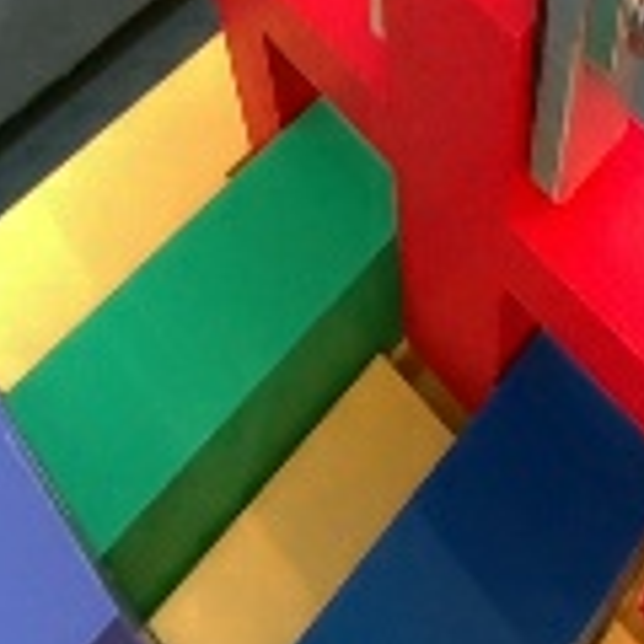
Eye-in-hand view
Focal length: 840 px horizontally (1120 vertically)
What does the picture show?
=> A close-up of brightly coloured blocks in yellow, green and blue beside a red structure, with a dark surface in the top left corner.
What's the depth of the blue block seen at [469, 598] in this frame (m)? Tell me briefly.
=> Approximately 0.151 meters.
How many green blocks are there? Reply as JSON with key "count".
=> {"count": 1}
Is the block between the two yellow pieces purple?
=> No, it's green.
